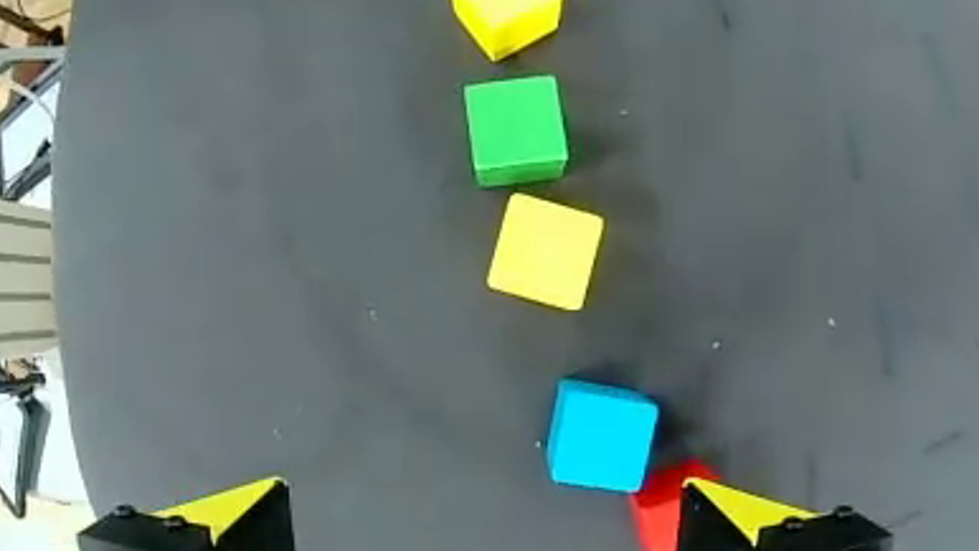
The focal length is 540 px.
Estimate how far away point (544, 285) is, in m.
0.16
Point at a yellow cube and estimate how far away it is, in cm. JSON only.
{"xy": [546, 252], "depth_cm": 16.1}
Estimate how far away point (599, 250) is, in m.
0.19
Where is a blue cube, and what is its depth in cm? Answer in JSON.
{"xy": [602, 430], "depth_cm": 16.3}
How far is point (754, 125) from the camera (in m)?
0.19
